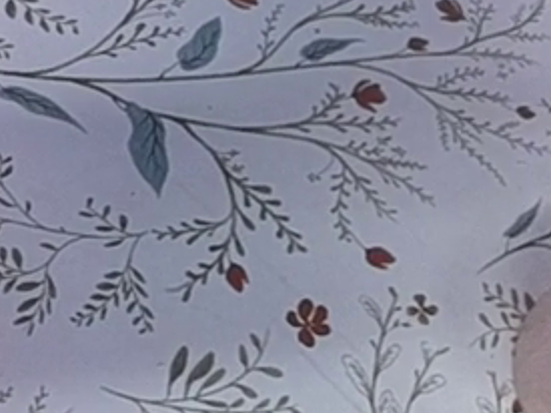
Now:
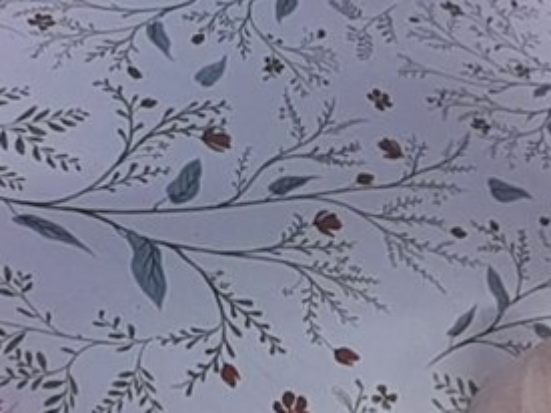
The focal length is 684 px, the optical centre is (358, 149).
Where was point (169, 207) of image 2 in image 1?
[179, 74]
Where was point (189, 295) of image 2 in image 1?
[195, 180]
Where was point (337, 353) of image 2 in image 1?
[369, 254]
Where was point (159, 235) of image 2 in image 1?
[164, 108]
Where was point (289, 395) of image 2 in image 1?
[307, 304]
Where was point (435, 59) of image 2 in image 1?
out of view
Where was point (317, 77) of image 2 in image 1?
out of view
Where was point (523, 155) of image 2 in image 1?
out of view
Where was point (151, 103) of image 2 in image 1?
out of view
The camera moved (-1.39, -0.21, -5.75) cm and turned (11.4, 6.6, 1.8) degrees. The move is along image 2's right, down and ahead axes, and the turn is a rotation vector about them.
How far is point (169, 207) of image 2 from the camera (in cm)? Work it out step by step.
Match in image 1: (179, 74)
Lens distortion: too large to triangulate
Estimated depth ≈ 32.3 cm
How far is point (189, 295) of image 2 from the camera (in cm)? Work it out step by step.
Match in image 1: (195, 180)
Lens distortion: too large to triangulate
Estimated depth ≈ 29.7 cm
